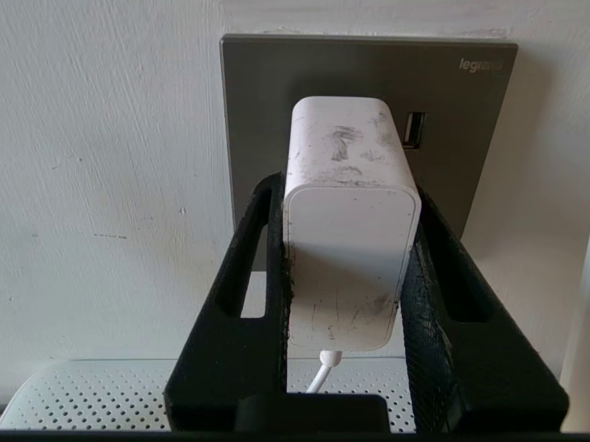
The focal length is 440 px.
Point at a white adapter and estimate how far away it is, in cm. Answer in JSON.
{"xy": [350, 196], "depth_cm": 9.5}
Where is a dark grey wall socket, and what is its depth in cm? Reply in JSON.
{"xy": [438, 79], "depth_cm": 13.7}
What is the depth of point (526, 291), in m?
0.203
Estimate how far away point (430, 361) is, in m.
0.082
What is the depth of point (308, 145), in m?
0.108
